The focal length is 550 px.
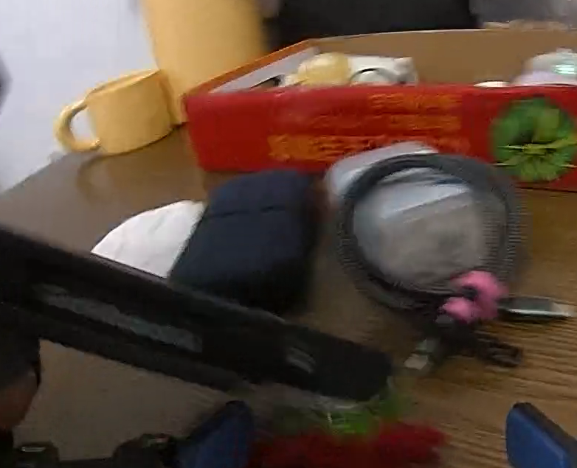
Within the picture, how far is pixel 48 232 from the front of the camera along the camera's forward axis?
1.477 feet

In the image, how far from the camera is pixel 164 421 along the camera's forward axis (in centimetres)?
21.9

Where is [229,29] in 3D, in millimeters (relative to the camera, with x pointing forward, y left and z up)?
(585, 71, 228)

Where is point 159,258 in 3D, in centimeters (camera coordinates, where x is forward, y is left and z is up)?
(32.5, 7.8, -1.4)

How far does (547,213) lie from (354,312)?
0.135 m

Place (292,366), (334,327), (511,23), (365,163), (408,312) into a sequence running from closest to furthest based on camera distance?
1. (292,366)
2. (408,312)
3. (334,327)
4. (365,163)
5. (511,23)

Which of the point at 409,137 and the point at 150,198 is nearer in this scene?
the point at 409,137

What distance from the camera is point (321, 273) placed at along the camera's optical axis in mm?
289

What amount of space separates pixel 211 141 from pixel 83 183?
0.185 m

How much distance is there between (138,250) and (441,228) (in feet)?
0.619

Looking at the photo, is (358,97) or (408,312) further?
(358,97)

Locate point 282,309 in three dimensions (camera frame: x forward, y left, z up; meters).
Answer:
(0.268, 0.003, -0.037)

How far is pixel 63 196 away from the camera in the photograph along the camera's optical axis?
525 millimetres

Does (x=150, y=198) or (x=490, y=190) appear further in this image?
(x=150, y=198)

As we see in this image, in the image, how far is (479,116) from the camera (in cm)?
31.3

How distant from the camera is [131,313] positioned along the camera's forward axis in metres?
0.105

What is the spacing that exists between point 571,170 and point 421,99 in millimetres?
102

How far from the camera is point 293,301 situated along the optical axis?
0.270 metres

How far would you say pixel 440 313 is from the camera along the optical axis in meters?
0.214

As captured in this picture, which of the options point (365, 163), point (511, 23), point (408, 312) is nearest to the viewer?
point (408, 312)

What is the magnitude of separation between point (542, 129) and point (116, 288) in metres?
0.275

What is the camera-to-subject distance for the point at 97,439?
217 mm
